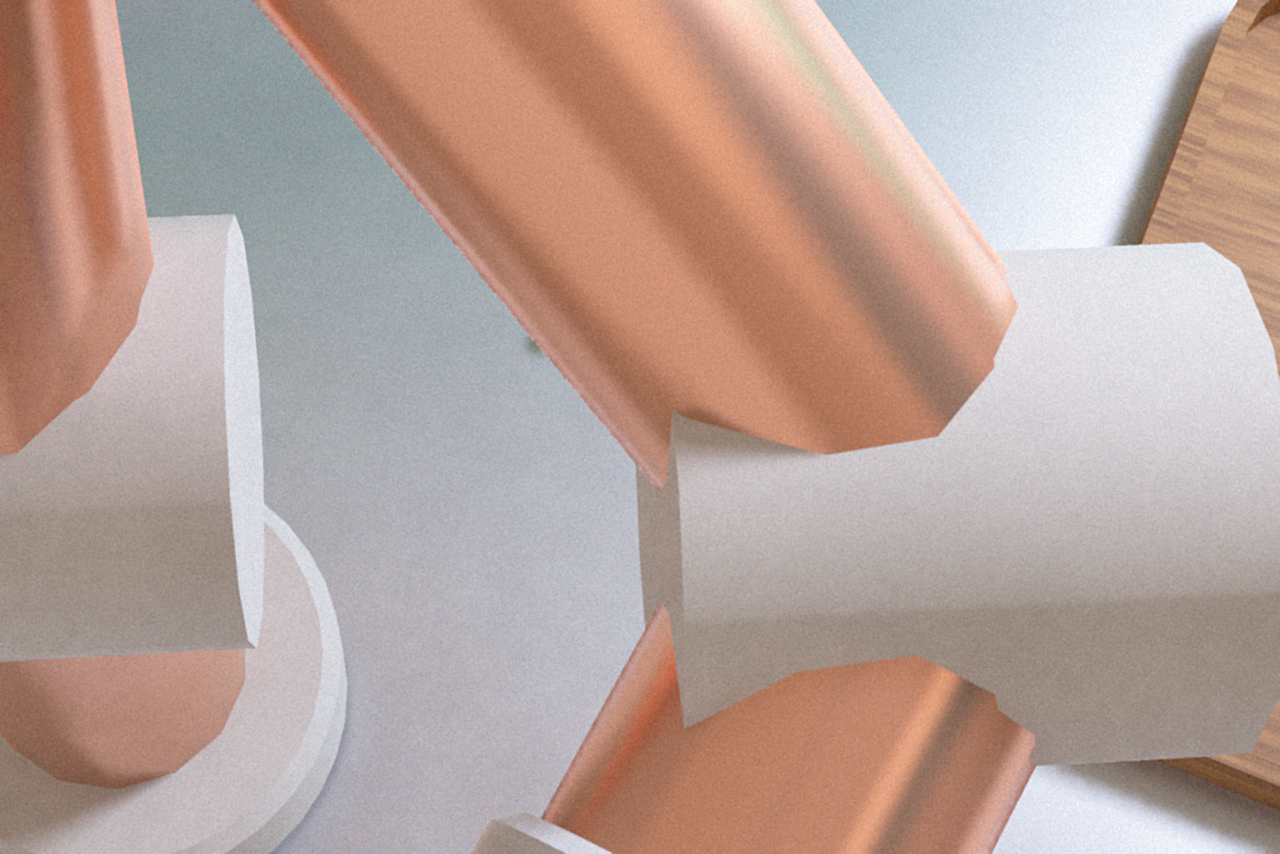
Operator: Give an estimate of the distance between the point at x=444, y=598 and the point at x=1102, y=275. [inches]
Robot: around 11.7 inches
Operator: what is distance between the point at x=1134, y=296 and the point at x=957, y=578
[inches]
Robot: around 2.0 inches
Operator: Which is nearer to the camera, would you say: the point at x=957, y=578 or the point at x=444, y=598?
Robot: the point at x=957, y=578
